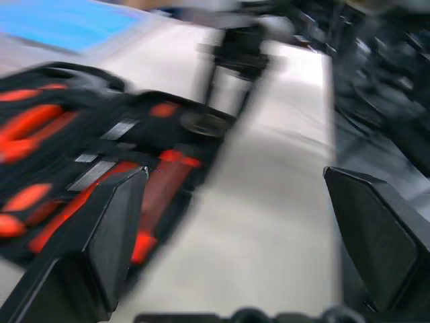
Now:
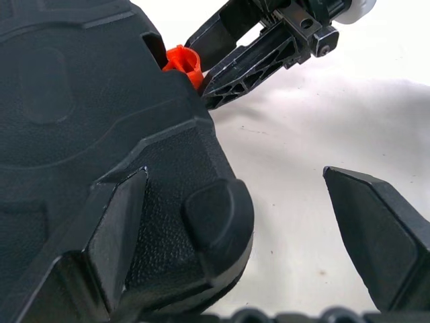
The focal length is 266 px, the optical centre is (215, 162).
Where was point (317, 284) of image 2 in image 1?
[177, 284]
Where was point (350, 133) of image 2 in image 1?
[229, 182]
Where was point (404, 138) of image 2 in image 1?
[269, 186]
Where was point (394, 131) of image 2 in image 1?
[262, 181]
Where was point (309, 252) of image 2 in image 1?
[177, 262]
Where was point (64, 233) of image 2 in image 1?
on the gripper
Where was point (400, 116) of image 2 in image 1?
[270, 171]
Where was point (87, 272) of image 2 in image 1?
on the gripper
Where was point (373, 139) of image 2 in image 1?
[245, 186]
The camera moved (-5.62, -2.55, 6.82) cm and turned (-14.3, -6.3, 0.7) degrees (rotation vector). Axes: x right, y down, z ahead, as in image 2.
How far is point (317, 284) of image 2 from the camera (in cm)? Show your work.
In image 1: (177, 284)
Lens distortion: small
Without the rotation = (177, 284) rotated by (14.3, 6.3, -0.7) degrees = (209, 210)
Parallax in x = 209 - 317 = -108 px
Pixels from centre = 209 - 215 = -6 px
Depth = (focal length × move right - pixels from centre × move ahead) / parallax = (266 × (-5.62) - (-6) × 6.82) / (-108) = (-1494.92 - (-40.92)) / (-108) = -1454 / (-108) = 13.5 cm
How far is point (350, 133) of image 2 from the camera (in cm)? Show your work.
In image 1: (229, 182)
Lens distortion: small
Without the rotation = (229, 182) rotated by (14.3, 6.3, -0.7) degrees = (259, 115)
Parallax in x = 259 - 350 = -91 px
Pixels from centre = 259 - 215 = 44 px
Depth = (focal length × move right - pixels from centre × move ahead) / parallax = (266 × (-5.62) - 44 × 6.82) / (-91) = (-1494.92 - 300.08) / (-91) = -1795 / (-91) = 19.7 cm
